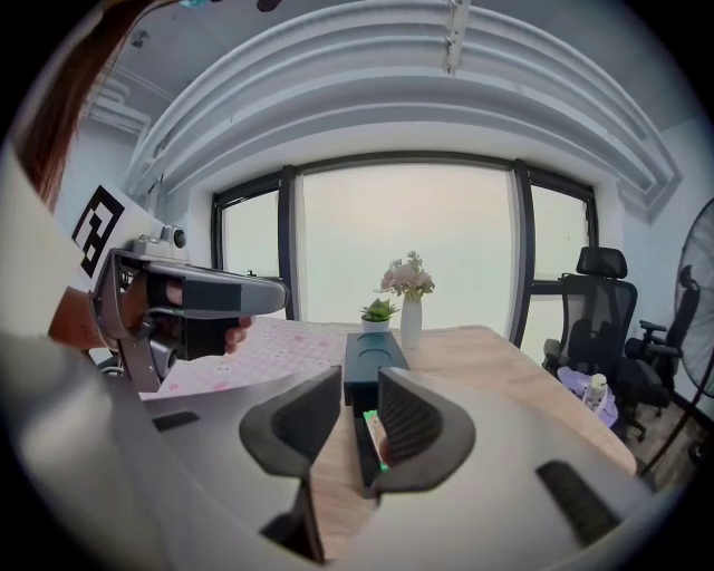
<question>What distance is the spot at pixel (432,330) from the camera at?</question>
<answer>Around 71.5 centimetres.</answer>
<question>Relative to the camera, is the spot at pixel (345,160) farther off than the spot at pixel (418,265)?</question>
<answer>Yes.</answer>
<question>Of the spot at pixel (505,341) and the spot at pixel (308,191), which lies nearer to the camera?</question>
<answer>The spot at pixel (505,341).</answer>
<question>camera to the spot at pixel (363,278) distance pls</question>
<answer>Around 118.7 centimetres.</answer>
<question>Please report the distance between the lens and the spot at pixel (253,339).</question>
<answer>Around 61.8 centimetres.</answer>
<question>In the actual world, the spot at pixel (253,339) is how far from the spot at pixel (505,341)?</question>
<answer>Around 104.1 centimetres.</answer>
